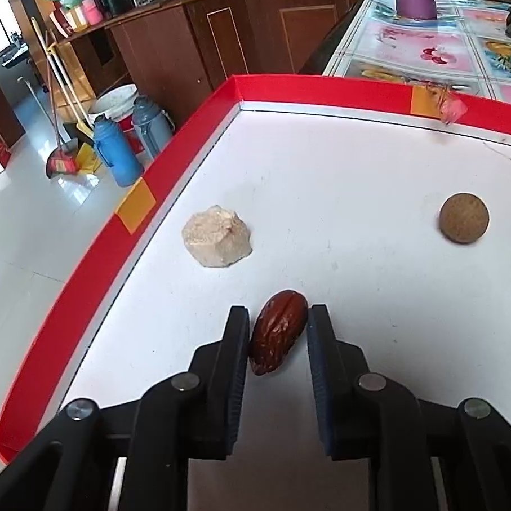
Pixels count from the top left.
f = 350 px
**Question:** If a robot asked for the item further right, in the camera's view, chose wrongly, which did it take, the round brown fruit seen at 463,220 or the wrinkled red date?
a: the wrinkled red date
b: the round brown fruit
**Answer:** a

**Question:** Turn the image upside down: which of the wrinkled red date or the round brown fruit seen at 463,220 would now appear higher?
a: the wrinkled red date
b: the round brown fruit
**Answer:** a

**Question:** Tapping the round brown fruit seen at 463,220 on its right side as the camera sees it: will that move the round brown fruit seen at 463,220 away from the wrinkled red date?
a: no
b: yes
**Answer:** a

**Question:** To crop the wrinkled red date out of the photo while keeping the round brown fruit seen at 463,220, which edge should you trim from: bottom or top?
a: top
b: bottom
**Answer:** b

